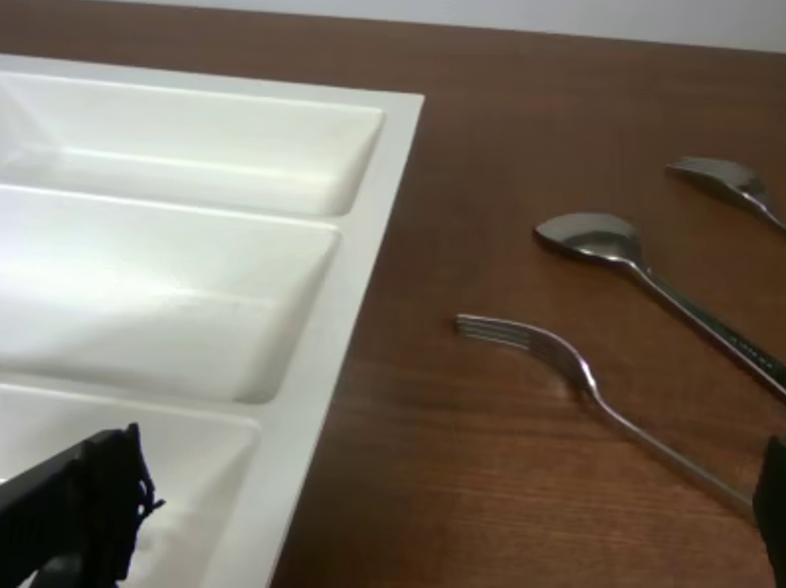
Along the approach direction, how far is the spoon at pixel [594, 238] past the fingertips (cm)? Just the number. 24.7
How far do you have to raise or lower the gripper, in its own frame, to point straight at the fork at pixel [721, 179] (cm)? down by 6.6
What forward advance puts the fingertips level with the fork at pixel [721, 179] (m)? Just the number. 0.306
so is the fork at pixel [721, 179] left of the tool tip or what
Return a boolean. false
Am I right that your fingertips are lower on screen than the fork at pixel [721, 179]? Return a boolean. true
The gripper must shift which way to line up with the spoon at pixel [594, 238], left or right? right
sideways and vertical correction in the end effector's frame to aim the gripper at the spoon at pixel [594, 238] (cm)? right by 8.0, then down by 7.9
